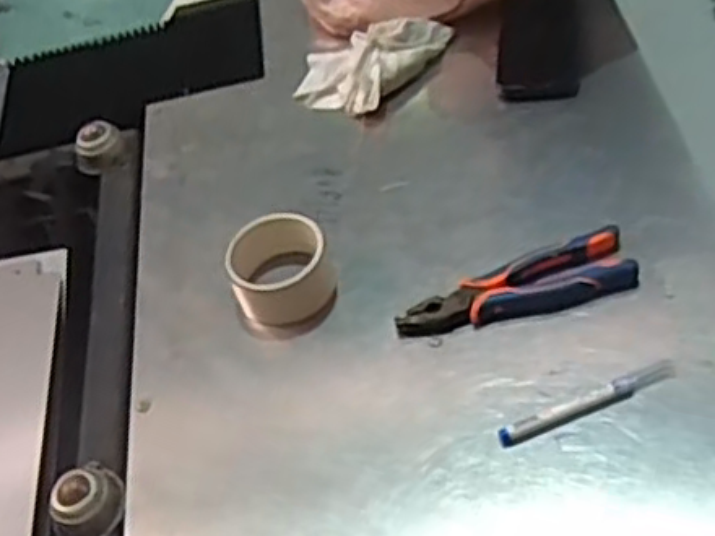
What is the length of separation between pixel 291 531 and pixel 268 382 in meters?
0.132

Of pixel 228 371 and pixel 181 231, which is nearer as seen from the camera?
pixel 228 371

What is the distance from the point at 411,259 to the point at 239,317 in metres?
0.156

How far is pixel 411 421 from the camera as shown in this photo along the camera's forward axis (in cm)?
75.4

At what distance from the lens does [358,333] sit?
0.815 m

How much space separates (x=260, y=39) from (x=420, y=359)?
46.0 cm

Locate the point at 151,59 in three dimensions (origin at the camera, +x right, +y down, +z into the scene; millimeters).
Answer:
(-224, -227, 1084)

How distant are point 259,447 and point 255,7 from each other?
55.4 centimetres

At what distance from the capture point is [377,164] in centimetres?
92.8

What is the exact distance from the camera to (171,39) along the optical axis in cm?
111.4

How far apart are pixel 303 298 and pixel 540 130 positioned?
0.284 metres

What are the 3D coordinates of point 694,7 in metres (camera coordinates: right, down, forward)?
(0.726, -0.561, 2.134)

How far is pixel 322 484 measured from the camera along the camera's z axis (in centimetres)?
73.6

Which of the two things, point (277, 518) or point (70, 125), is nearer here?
point (277, 518)

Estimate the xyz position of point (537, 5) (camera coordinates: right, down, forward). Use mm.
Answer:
(185, -269, 1019)

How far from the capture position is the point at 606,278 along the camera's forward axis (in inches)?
30.69

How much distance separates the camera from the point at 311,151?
956mm

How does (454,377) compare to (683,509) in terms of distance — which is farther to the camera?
(454,377)

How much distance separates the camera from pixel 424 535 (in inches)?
27.39

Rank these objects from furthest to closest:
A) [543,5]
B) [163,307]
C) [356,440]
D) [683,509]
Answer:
[543,5] > [163,307] > [356,440] > [683,509]

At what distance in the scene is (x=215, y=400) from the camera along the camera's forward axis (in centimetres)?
79.1

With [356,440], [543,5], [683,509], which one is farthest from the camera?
[543,5]

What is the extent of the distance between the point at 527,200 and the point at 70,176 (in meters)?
0.474
